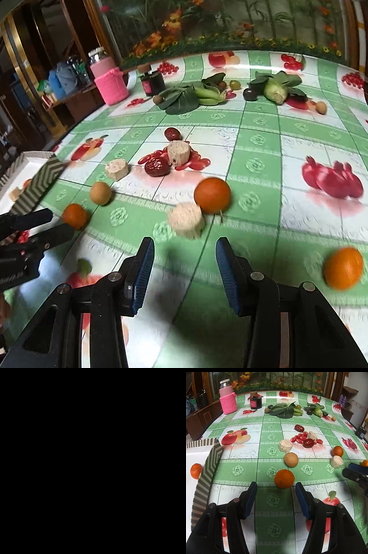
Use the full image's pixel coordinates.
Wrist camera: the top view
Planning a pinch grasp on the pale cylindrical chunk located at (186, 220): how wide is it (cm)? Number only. 2.7
